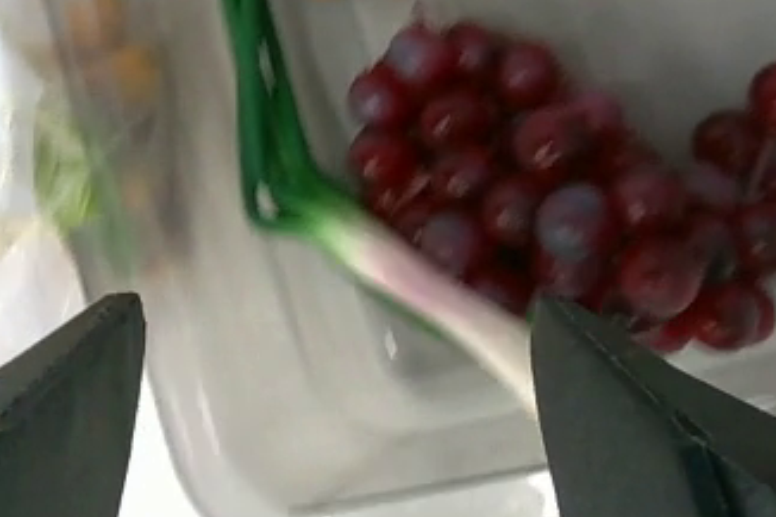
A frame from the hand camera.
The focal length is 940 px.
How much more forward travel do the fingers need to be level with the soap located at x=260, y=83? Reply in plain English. The camera can't see the soap from here.
